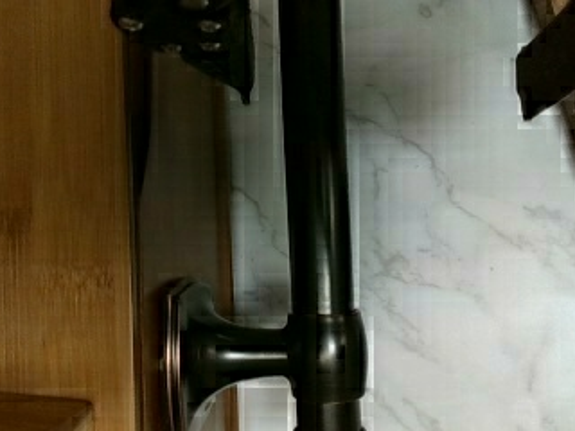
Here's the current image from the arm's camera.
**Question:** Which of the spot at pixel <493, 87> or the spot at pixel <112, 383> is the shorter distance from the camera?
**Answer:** the spot at pixel <112, 383>

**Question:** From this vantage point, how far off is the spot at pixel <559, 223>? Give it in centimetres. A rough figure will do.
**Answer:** 25 cm

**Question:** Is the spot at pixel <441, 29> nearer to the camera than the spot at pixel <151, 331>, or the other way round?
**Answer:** the spot at pixel <151, 331>

